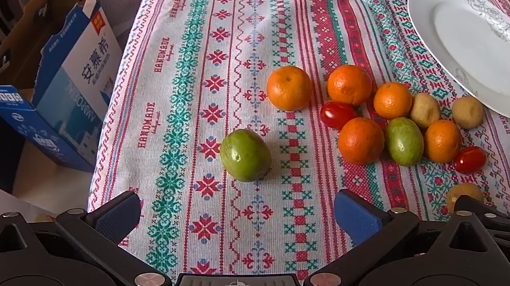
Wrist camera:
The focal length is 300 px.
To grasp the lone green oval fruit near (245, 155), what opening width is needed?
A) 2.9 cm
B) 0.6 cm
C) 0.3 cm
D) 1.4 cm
A)
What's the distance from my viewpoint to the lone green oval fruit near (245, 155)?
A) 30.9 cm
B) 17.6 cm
B)
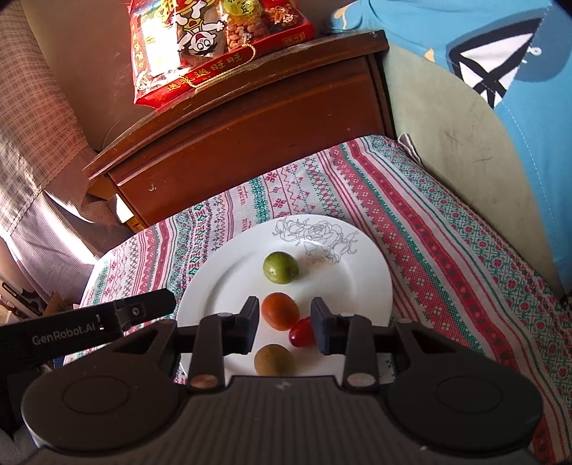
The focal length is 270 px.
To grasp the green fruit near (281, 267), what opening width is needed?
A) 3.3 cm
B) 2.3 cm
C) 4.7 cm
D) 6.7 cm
A)
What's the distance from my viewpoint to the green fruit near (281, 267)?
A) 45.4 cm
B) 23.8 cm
B)
